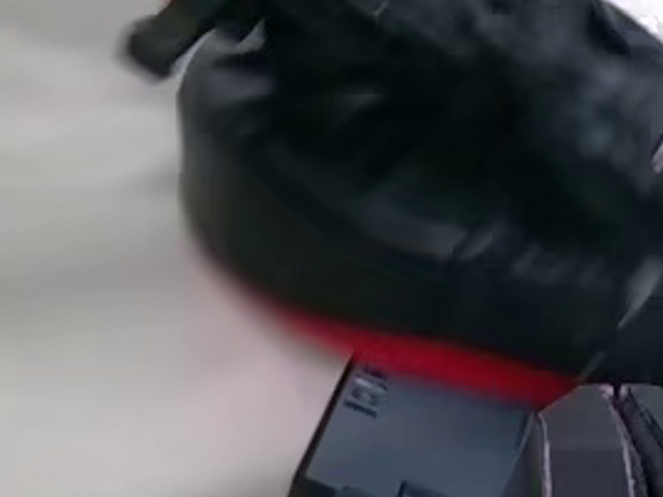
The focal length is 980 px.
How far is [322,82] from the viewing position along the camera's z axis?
25.2 centimetres

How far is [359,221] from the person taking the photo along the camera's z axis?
0.798 ft

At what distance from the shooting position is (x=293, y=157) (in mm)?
251

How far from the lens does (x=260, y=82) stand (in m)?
0.26

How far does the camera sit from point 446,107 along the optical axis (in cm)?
24.3

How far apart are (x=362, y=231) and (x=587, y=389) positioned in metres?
0.16

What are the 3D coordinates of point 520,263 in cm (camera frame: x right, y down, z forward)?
(4.6, 0.3, 23.4)

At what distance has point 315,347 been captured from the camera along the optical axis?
0.992ft

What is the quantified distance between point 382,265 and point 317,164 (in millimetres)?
30

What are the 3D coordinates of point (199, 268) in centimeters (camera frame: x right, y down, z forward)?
(-4.0, 0.7, 31.2)

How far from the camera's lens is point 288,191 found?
25.0 centimetres

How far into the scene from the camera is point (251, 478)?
263mm

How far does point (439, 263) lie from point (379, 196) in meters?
0.02

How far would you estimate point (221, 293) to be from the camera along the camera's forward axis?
1.010 ft

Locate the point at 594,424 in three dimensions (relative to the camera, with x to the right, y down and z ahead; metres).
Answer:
(0.021, 0.014, 0.077)
